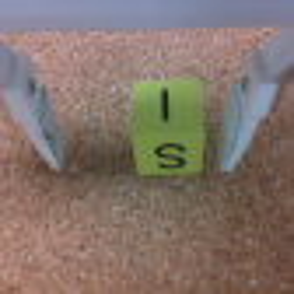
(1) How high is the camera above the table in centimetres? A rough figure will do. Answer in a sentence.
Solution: The camera is 17 cm above the table.
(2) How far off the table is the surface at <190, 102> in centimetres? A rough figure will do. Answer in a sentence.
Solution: Measured up from the table, the surface at <190, 102> is at 4 cm.
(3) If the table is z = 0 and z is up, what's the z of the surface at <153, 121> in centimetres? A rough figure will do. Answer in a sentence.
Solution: Relative to the table, the height of the surface at <153, 121> is 4 cm.
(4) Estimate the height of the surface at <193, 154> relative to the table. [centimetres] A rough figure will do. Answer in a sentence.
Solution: The surface at <193, 154> is 2 cm above the table.
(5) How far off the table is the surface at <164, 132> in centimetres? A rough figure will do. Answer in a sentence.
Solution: The surface at <164, 132> is 3 cm above the table.
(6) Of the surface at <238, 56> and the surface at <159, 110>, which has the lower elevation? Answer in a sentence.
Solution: The one that's lower is the surface at <238, 56>.
